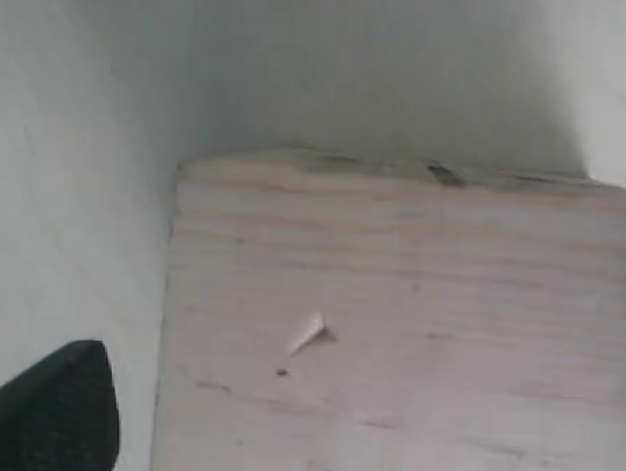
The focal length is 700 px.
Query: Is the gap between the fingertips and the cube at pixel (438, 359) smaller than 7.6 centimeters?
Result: yes
